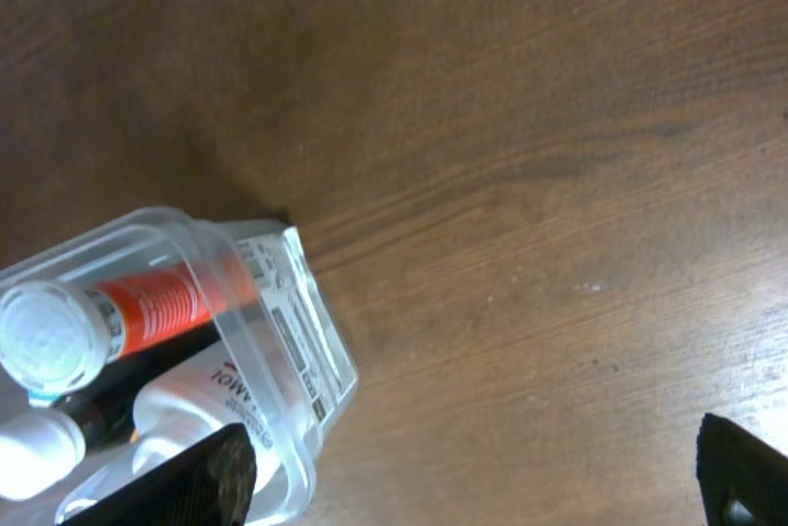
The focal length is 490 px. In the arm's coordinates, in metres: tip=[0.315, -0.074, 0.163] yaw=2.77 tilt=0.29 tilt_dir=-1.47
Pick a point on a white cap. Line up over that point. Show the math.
White cap: at (31, 452)
Going straight down, the gripper lands at: (501, 280)
Error right in the picture: about -0.173 m
Error up in the picture: about -0.050 m
Picture right, in the arm's axes = (cos(yaw), sin(yaw)) = (cos(2.77), sin(2.77)) = (-0.932, 0.363)
Picture up, in the arm's axes = (-sin(yaw), cos(yaw)) = (-0.363, -0.932)
Move = error right * picture right + error up * picture up = -0.173 * (-0.932, 0.363) + (-0.050) * (-0.363, -0.932) = (0.179, -0.016) m
Goal = tip + move = (0.315, -0.074) + (0.179, -0.016) = (0.494, -0.090) m
Distance to move = sqrt(0.179^2 + (-0.016)^2) = 0.180 m
Lined up before the move (within 0.02 m)? 0.180 >= 0.02, so no
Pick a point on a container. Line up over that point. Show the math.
Container: at (281, 335)
Going straight down, the gripper lands at: (501, 280)
Error right in the picture: about -0.091 m
Error up in the picture: about -0.013 m
Picture right, in the arm's axes = (cos(yaw), sin(yaw)) = (cos(2.77), sin(2.77)) = (-0.932, 0.363)
Picture up, in the arm's axes = (-sin(yaw), cos(yaw)) = (-0.363, -0.932)
Move = error right * picture right + error up * picture up = -0.091 * (-0.932, 0.363) + (-0.013) * (-0.363, -0.932) = (0.090, -0.021) m
Goal = tip + move = (0.315, -0.074) + (0.090, -0.021) = (0.405, -0.095) m
Distance to move = sqrt(0.090^2 + (-0.021)^2) = 0.092 m
Lined up before the move (within 0.02 m)? 0.092 >= 0.02, so no
